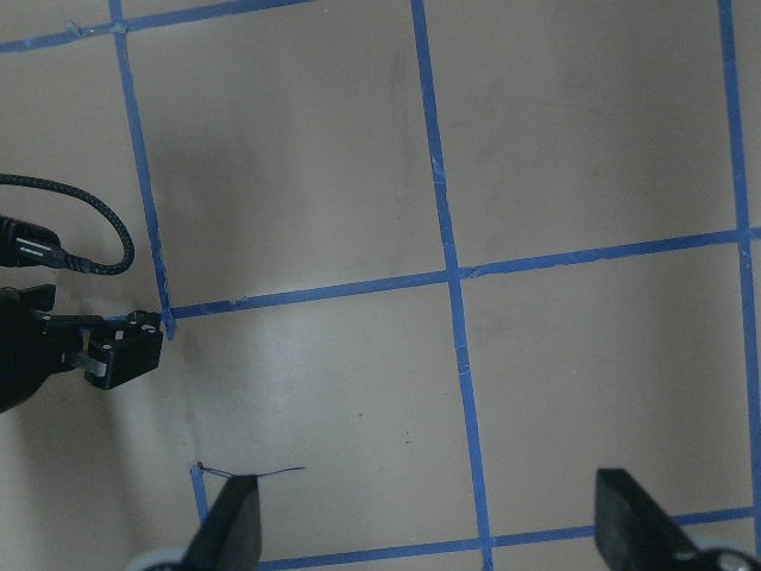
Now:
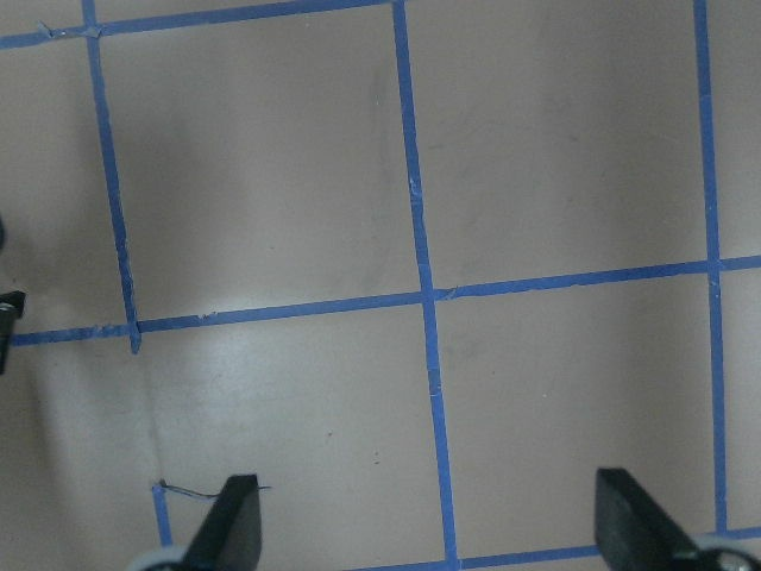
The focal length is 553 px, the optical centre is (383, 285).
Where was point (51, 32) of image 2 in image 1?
[81, 30]
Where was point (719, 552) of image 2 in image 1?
on the gripper
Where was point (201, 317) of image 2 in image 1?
[232, 302]
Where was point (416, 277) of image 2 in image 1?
[441, 256]
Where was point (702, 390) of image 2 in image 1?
[735, 362]
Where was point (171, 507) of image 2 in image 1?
[209, 488]
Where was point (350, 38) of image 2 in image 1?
[368, 22]
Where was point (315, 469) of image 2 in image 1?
[347, 448]
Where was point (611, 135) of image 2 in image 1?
[634, 106]
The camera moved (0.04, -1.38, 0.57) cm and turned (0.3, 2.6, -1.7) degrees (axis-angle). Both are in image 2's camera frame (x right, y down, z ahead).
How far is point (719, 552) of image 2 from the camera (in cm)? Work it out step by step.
In image 1: it moves with the camera, so can't triangulate
Estimated depth ~ 10.4 cm
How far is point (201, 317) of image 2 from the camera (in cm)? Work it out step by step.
In image 1: (232, 302)
Lens distortion: small
Corrected for the turn = (232, 302) rotated by (-0.3, -2.6, 1.7) degrees = (204, 300)
Disparity in y = 300 - 317 = -17 px
Pixels from centre = 300 - 285 = 15 px
Depth = (focal length * move down - pixels from centre * move ahead) / disparity = (553 * (-1.38) - 15 * 0.57) / (-17) = (-763.14 - 8.55) / (-17) = -771.69 / (-17) = 45.4 cm
